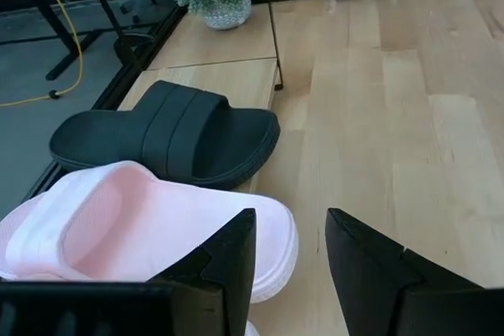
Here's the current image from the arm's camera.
How far to go forward till I'm level with the pink slides located at (135, 219)?
Answer: About 119 mm along the axis.
Is the pink slides located at (135, 219) to your left, gripper-wise? (yes/no)
Answer: yes
